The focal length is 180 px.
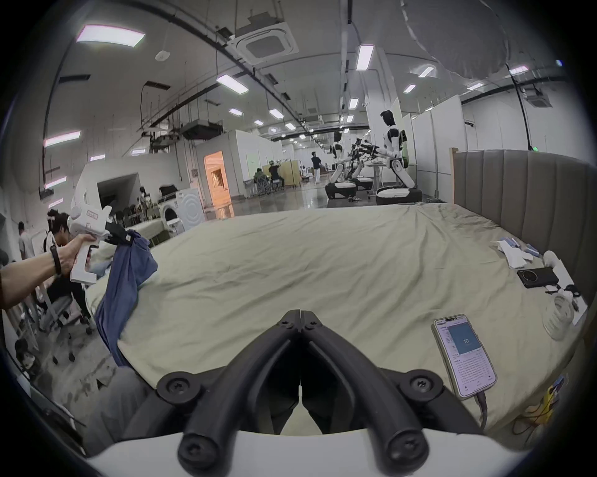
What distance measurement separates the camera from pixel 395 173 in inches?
90.53

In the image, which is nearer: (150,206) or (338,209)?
(338,209)

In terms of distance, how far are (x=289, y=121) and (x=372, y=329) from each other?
9.52m

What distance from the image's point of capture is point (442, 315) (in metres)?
0.23

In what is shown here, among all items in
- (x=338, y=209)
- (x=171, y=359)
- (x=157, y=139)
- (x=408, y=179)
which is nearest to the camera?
(x=171, y=359)

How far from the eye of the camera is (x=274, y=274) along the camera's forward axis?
0.46m

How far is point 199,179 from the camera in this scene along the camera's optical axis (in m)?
7.39

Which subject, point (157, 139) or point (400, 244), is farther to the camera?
point (157, 139)

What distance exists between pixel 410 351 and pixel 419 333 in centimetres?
3.9

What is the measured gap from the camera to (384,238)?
1.867ft

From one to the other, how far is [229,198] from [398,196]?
7354 mm

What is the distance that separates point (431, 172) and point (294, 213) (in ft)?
10.97

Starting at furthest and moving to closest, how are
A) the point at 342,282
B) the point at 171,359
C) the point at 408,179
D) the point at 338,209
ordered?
the point at 408,179 > the point at 338,209 > the point at 342,282 > the point at 171,359

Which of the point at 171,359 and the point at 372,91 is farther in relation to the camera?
the point at 372,91

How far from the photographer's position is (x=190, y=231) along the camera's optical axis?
1.19 meters

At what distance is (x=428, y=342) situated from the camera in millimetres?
193

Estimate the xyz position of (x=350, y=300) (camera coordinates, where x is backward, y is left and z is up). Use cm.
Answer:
(-32.7, -10.3, -12.2)

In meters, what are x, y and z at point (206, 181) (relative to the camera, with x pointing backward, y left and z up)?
(-7.380, 4.359, 2.697)

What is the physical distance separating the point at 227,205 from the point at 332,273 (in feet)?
23.25

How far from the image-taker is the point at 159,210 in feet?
8.04

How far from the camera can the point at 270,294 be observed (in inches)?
15.02

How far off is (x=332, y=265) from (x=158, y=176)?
8335 millimetres

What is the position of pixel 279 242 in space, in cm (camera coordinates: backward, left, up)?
(-67.5, 7.5, -1.5)
